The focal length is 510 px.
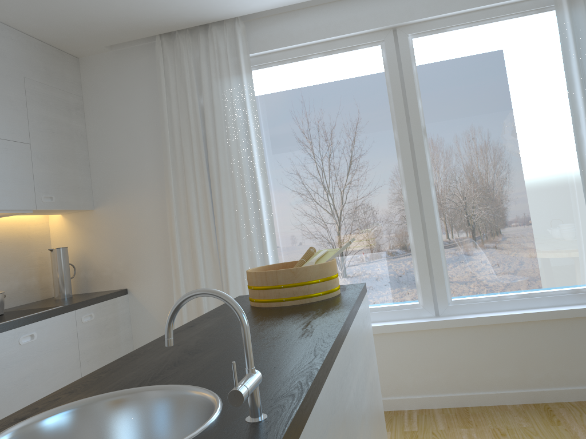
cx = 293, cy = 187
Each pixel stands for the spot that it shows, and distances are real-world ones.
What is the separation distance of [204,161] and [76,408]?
2.55 m

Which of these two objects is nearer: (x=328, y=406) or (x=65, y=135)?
(x=328, y=406)

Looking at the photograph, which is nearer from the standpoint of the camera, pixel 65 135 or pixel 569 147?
pixel 569 147

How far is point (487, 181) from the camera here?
128 inches

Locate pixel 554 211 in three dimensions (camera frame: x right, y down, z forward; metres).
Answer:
(1.62, 0.15, 3.15)

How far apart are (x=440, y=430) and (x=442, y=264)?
3.18 feet

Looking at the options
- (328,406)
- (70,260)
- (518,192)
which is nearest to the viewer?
(328,406)

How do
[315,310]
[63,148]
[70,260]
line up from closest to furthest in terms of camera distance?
[315,310] → [63,148] → [70,260]

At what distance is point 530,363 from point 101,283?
2928 mm

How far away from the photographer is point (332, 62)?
349 cm

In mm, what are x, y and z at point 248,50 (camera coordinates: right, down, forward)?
(-307, -948, 3502)

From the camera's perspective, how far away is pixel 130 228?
12.0 feet

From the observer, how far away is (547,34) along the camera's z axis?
3.20m

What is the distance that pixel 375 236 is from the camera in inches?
133

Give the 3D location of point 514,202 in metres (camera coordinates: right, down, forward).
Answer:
(1.40, 0.09, 3.20)

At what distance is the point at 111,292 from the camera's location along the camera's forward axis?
3.50 m

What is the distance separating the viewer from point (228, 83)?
3472 mm

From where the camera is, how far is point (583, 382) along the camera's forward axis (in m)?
2.99

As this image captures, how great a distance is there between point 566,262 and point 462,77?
1327 mm

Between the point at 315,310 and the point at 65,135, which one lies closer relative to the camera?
the point at 315,310

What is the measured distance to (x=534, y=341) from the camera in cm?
306

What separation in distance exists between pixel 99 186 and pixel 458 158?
2.54 meters

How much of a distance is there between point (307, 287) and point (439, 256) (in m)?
1.60
